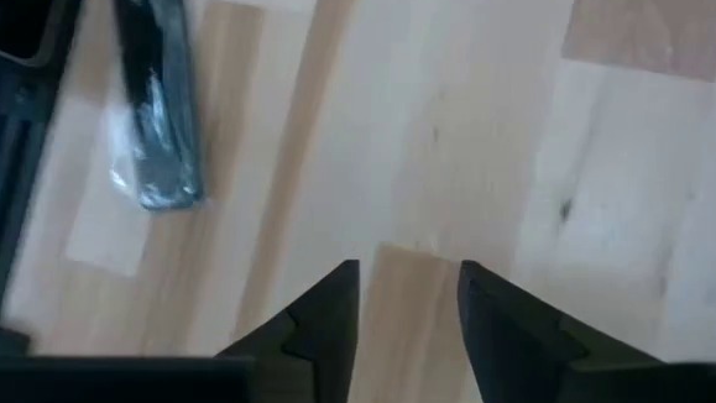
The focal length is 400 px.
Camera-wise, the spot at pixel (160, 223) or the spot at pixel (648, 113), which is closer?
the spot at pixel (648, 113)
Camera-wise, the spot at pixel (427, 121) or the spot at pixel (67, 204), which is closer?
the spot at pixel (427, 121)
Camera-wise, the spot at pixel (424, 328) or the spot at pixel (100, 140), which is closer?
the spot at pixel (424, 328)
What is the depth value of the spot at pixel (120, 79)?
160mm
